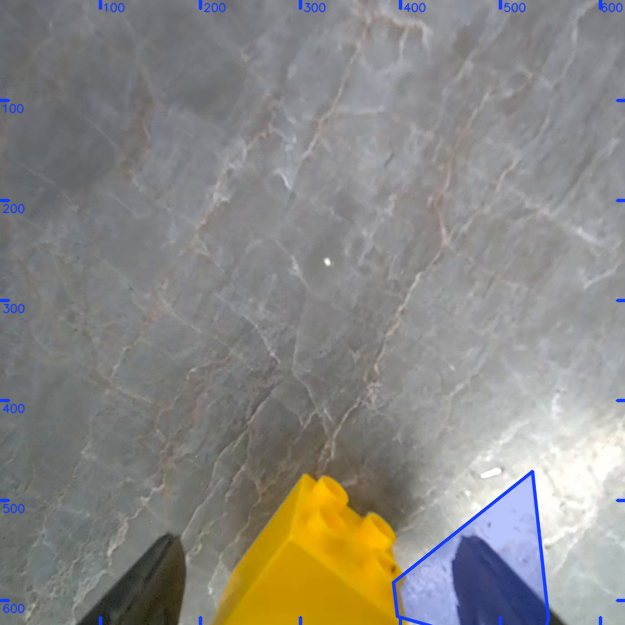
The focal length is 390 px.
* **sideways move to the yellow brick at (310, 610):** Left 0.2 centimeters.
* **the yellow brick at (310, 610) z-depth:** 8.2 centimeters.
